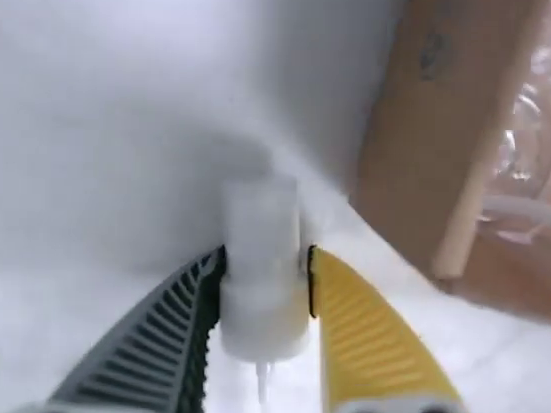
Q1. Depth of pixel (x=244, y=320) from the viewer?
A1. 0.117 m.

Q2. What is the distance between the camera and pixel (x=524, y=179)?
A2. 0.136 m.

Q3. Distance of pixel (x=45, y=63) from the lens?
A3. 0.119 m.

Q4. Depth estimate for pixel (x=55, y=272), please.
A4. 0.128 m.

